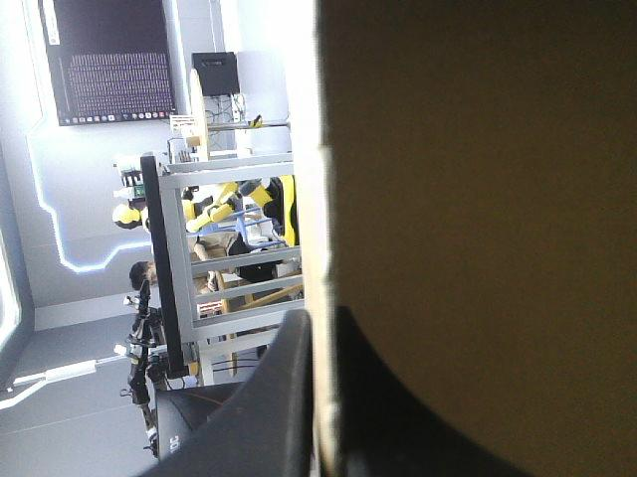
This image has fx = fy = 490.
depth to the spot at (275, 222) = 3.00 m
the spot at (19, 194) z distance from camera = 4.49 m
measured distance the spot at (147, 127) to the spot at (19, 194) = 1.28 m
